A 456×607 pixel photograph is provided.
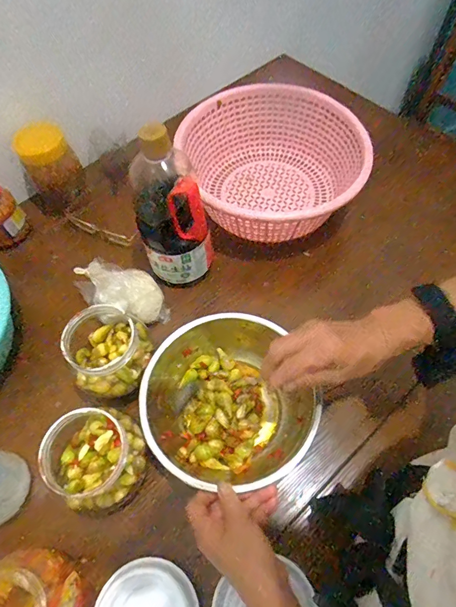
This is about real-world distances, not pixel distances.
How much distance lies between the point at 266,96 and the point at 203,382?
522 mm

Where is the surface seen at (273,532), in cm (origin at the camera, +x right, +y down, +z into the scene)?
(5.5, 27.8, 47.3)

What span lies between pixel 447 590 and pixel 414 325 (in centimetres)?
21.0

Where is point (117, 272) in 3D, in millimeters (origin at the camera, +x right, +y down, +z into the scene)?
(-159, -45, 561)

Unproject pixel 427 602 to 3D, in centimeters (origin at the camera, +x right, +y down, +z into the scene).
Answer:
(13.0, 19.5, 25.4)

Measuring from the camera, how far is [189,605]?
1.340ft

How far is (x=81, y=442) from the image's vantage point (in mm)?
474

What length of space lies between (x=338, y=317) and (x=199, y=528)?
0.36 m

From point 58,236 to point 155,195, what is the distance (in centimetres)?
28.1

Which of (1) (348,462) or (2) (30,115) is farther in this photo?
(2) (30,115)

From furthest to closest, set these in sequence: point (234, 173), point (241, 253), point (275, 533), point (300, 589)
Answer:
1. point (234, 173)
2. point (241, 253)
3. point (275, 533)
4. point (300, 589)

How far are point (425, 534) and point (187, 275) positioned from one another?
43.3 cm

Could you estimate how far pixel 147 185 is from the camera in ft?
1.57

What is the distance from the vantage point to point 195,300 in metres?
0.64

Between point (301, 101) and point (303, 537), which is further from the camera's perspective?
point (301, 101)

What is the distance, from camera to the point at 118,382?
1.622 feet

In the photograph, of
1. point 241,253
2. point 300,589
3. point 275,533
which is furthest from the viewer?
point 241,253

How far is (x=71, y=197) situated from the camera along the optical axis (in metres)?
0.67

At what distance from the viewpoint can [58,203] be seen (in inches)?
26.08

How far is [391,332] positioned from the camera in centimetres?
37.8

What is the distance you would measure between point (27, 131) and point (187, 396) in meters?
0.48

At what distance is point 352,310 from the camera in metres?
0.61

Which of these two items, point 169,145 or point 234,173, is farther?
point 234,173
